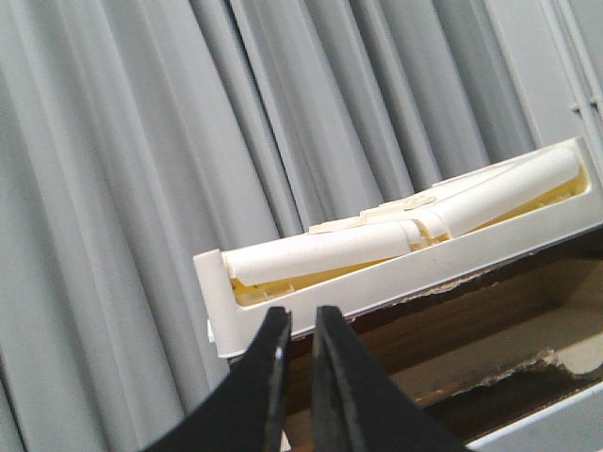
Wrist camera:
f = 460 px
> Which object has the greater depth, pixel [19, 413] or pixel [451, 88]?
pixel [451, 88]
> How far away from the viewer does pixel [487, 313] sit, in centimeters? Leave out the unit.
44.9
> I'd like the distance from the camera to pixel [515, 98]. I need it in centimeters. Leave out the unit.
105.7
